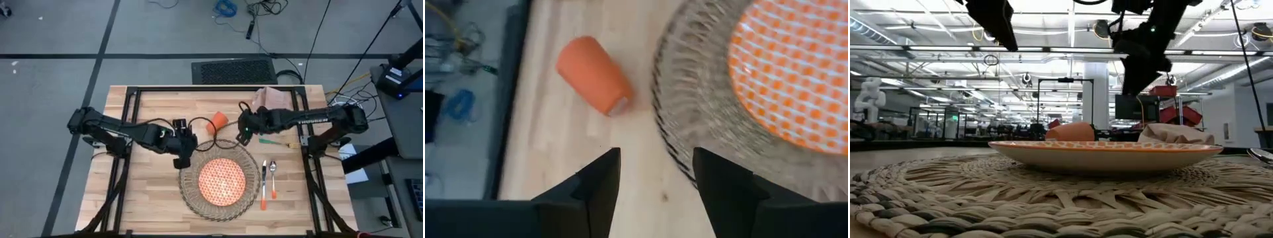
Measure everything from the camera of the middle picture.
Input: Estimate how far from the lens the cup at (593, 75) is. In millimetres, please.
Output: It's 287 mm away.
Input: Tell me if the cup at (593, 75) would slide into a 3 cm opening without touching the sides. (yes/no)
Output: no
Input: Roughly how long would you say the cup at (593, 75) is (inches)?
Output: Approximately 4.9 in.
